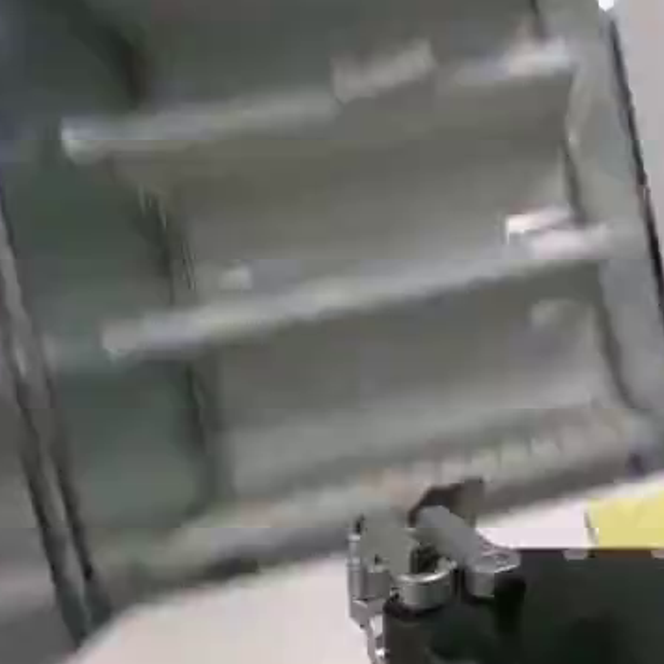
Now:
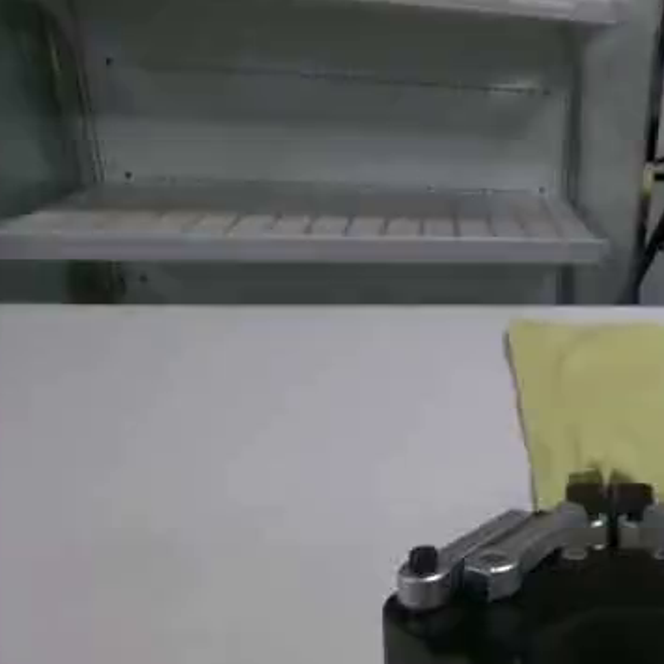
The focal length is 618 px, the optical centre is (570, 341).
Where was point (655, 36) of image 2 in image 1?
[648, 248]
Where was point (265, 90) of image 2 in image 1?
[353, 376]
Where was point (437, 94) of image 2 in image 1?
[488, 341]
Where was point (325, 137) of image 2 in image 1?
[405, 400]
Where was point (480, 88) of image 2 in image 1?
[521, 326]
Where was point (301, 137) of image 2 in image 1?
[386, 405]
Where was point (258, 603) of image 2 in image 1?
out of view
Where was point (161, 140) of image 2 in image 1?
[277, 438]
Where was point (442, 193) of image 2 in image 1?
[510, 419]
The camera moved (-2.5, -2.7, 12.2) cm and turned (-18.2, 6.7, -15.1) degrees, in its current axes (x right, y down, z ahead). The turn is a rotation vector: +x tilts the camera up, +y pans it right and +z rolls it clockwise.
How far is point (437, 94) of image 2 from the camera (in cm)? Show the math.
Match in image 1: (488, 341)
Lens distortion: small
Corrected for the turn = (488, 341) rotated by (18.2, -6.7, 15.1) degrees = (436, 104)
Parallax in y = 104 - 94 = 10 px
Pixels from centre = 104 - 341 = -237 px
Depth = (focal length × move down - pixels from centre × move ahead) / parallax = (618 × (-2.7) - (-237) × 12.2) / 10 = (-1668.6 - (-2891.4)) / 10 = 1222.8 / 10 = 122.3 cm
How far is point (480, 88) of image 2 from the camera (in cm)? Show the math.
Match in image 1: (521, 326)
Lens distortion: small
Corrected for the turn = (521, 326) rotated by (18.2, -6.7, 15.1) degrees = (475, 97)
Parallax in y = 97 - 88 = 9 px, too small to triangulate
Depth by eye ≈ 121.6 cm
